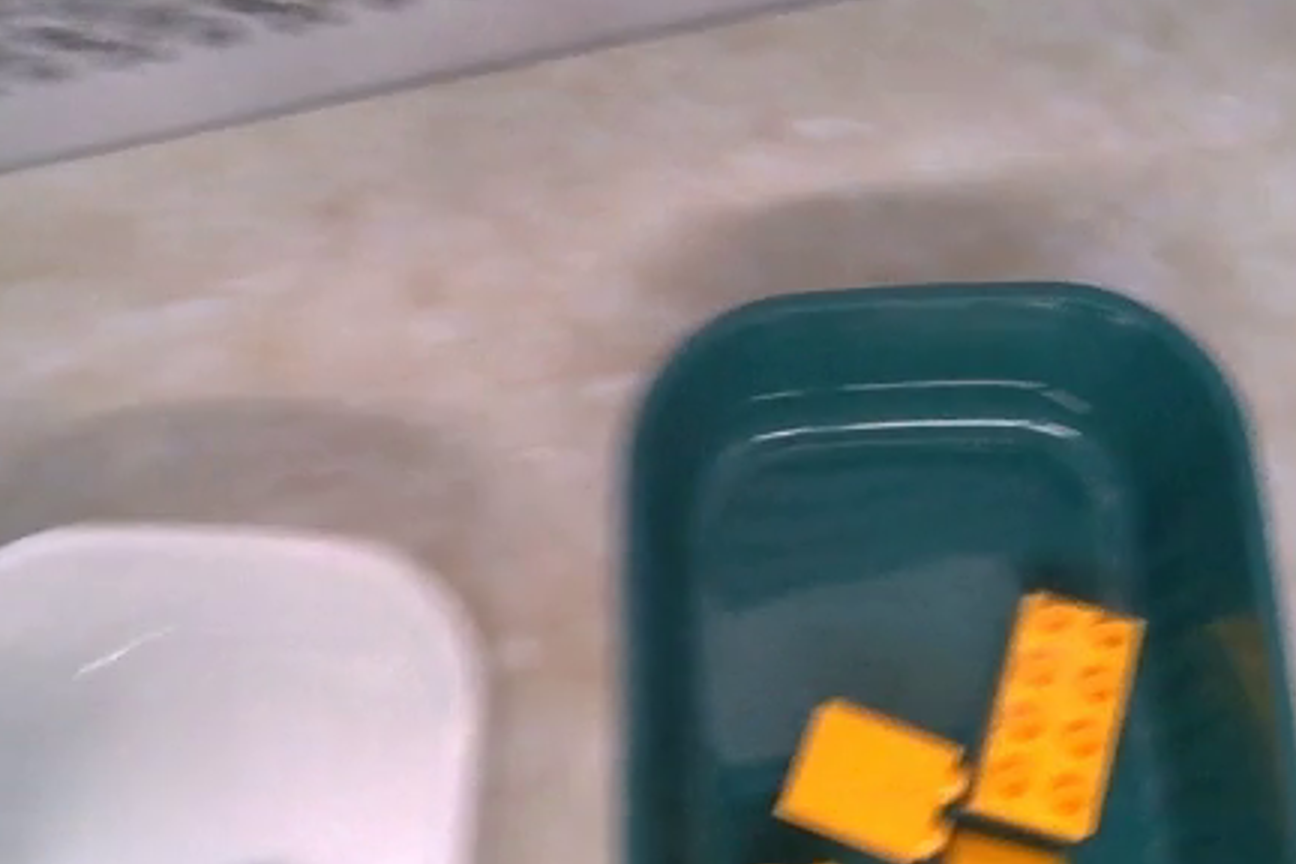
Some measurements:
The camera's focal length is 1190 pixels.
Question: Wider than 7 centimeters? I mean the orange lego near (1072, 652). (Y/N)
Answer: N.

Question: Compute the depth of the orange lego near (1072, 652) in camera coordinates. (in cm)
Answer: About 33.5 centimeters.

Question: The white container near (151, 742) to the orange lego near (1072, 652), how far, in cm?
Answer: About 28.1 centimeters.

